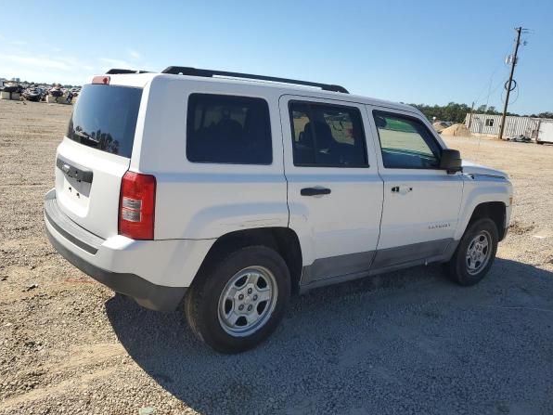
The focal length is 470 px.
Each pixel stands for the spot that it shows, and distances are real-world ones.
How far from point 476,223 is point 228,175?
3.46m

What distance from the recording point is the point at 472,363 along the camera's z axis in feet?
12.6

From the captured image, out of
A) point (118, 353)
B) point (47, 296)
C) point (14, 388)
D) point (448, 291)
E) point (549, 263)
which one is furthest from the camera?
point (549, 263)

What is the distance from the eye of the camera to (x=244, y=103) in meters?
3.48

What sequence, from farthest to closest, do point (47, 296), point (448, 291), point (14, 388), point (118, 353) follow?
point (448, 291)
point (47, 296)
point (118, 353)
point (14, 388)

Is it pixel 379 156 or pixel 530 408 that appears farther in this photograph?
pixel 379 156

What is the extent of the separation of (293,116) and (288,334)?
6.02ft

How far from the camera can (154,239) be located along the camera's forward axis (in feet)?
9.89

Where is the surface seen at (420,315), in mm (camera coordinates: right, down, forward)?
(1425, 1063, 4676)

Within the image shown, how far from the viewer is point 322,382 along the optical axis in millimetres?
3387

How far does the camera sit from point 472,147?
107 ft

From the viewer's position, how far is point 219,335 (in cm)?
350

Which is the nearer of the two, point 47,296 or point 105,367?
point 105,367

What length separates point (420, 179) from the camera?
15.2 ft

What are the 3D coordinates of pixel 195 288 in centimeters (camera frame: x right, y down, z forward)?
(-58, 58, 339)

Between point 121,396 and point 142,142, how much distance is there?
1.64m

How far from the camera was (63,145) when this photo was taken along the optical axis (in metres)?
4.07

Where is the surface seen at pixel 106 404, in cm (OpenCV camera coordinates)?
(-106, 123, 293)

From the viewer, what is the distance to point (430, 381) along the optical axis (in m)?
3.53

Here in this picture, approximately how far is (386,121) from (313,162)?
3.65 feet

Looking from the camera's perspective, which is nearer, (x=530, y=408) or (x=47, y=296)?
(x=530, y=408)

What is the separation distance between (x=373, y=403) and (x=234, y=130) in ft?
6.98

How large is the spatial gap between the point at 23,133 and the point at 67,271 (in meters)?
15.6
